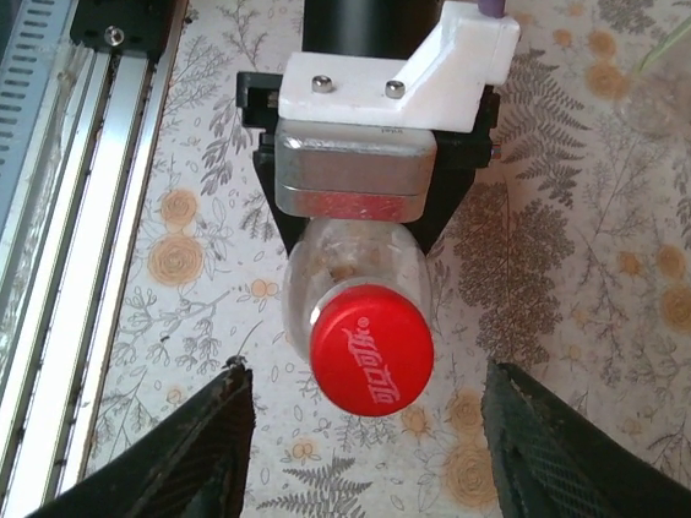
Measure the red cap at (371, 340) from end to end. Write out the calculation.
Real span ≈ 3.1 cm
Opposite edges: (371, 283), (371, 415)
Span in pixels = 415 - 283 = 132 px
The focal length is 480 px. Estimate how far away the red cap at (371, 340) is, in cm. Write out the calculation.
Distance = focal length × real span / span in pixels = 480 × 3.1 / 132 = 11.3 cm
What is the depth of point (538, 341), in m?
0.368
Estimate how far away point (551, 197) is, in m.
0.403
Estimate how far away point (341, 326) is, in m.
0.109
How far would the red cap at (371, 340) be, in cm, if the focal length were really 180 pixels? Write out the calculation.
Distance = focal length × real span / span in pixels = 180 × 3.1 / 132 = 4.2 cm
